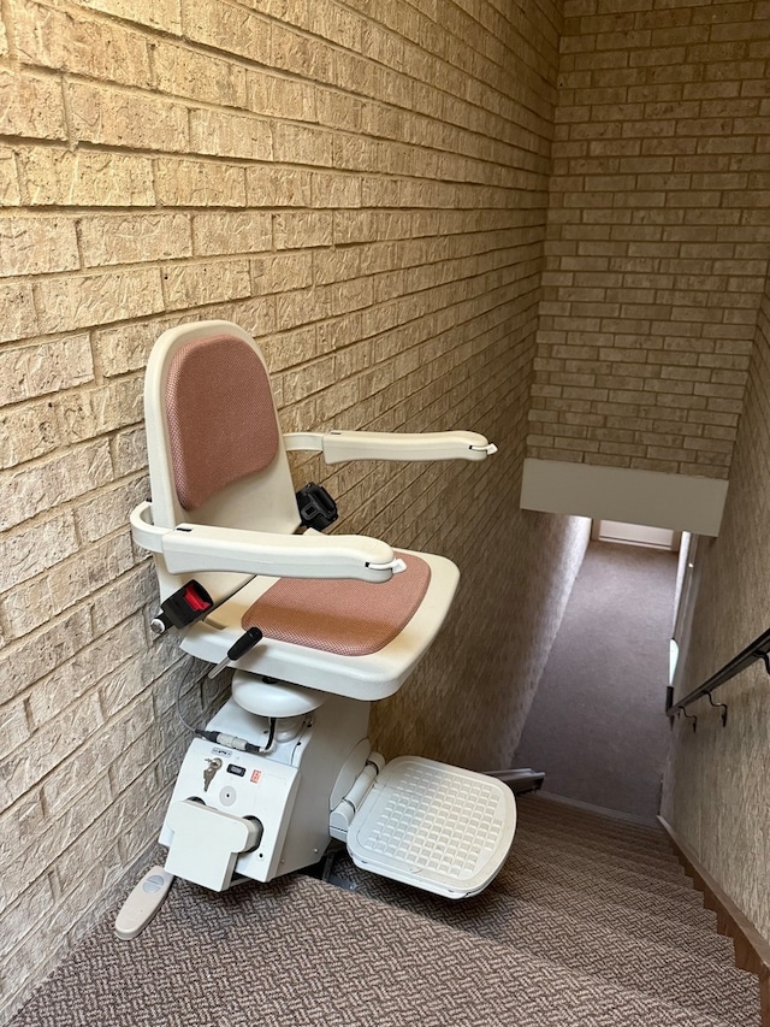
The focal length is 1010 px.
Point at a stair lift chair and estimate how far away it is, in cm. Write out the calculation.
Location: (294, 644)
Endpoints: (202, 322), (361, 866)
Size in pixels = √((361 - 202)² + (866 - 322)²) = 567 px
True size ≈ 92.7 cm
Distance from the camera = focal length × true size / size in pixels = 1010 × 92.7 / 567 = 165.1 cm
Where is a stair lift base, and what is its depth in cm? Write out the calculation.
Location: (321, 810)
Endpoints: (166, 814), (513, 810)
Size in pixels = √((513 - 166)² + (814 - 810)²) = 347 px
True size ≈ 61.0 cm
Distance from the camera = focal length × true size / size in pixels = 1010 × 61.0 / 347 = 177.6 cm
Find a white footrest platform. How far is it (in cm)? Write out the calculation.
Location: (433, 827)
Endpoints: (353, 821), (513, 832)
Size in pixels = √((513 - 353)² + (832 - 821)²) = 160 px
True size ≈ 29.9 cm
Distance from the camera = focal length × true size / size in pixels = 1010 × 29.9 / 160 = 188.7 cm
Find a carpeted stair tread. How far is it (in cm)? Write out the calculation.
Location: (590, 944)
Endpoints: (348, 875), (756, 995)
Size in pixels = √((756 - 348)² + (995 - 875)²) = 425 px
True size ≈ 77.0 cm
Distance from the camera = focal length × true size / size in pixels = 1010 × 77.0 / 425 = 183.0 cm
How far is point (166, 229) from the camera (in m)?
1.54
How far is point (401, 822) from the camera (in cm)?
190.2
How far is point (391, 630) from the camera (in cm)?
159.7
